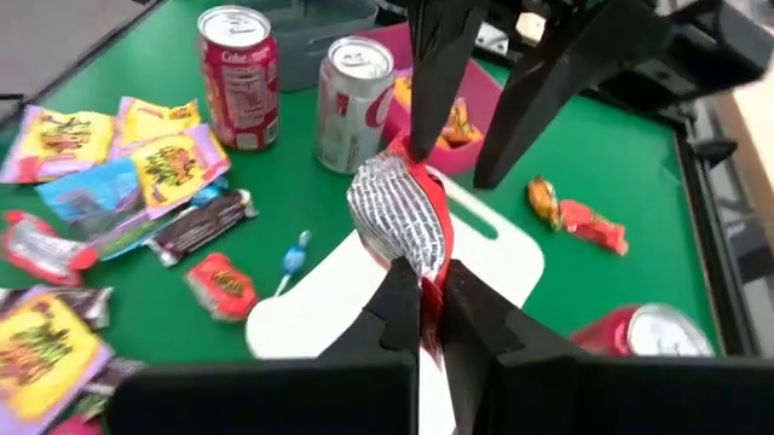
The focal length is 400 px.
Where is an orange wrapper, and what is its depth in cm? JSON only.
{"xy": [587, 224], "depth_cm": 42.3}
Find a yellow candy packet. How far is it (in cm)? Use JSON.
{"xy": [182, 161], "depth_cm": 36.4}
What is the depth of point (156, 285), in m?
0.314
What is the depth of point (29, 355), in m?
0.257
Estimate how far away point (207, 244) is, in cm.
34.1
